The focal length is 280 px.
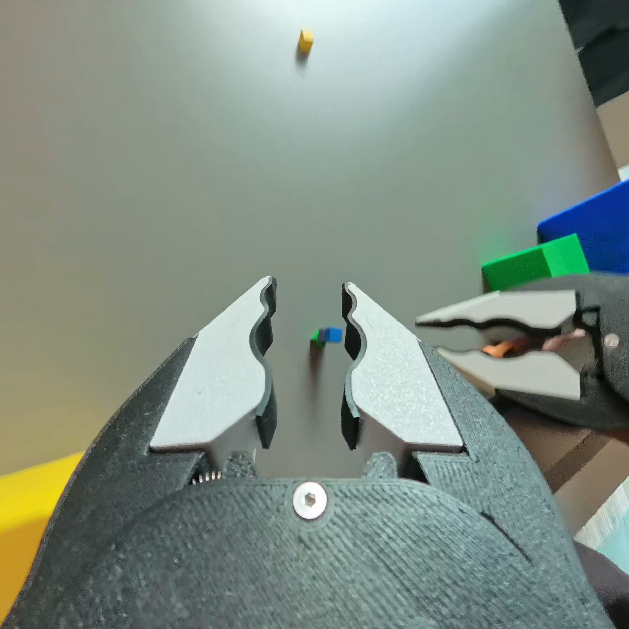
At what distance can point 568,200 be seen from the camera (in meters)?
0.386

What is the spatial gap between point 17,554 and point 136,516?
182mm

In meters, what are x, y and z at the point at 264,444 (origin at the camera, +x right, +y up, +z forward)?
(-0.015, -0.038, 0.081)

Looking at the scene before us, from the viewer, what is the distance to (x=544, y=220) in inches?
14.23

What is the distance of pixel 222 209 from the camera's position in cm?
21.4

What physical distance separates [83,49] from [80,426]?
25.6 cm

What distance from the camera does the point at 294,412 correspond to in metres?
0.215

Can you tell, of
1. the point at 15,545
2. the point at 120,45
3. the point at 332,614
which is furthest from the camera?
the point at 120,45

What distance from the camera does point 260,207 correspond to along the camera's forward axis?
22.6 cm

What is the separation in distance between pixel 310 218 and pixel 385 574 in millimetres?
234

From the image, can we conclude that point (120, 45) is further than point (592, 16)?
No

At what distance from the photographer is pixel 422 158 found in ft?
0.975

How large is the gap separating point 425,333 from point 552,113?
415 mm

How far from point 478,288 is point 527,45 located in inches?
15.68

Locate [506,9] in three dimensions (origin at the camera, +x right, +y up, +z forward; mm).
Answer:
(274, 436, 390)

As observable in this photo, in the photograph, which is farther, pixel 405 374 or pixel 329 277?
pixel 329 277

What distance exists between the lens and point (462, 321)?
21.0 cm

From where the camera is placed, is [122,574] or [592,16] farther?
[592,16]

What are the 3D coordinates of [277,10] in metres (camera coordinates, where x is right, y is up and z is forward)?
(-0.034, 0.282, 0.253)

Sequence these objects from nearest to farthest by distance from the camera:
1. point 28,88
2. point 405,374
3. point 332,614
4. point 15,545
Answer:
point 332,614 < point 405,374 < point 15,545 < point 28,88

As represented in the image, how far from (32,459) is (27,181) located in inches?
6.57

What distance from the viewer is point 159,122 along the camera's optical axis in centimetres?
20.5

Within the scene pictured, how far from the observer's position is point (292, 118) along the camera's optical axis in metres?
0.246
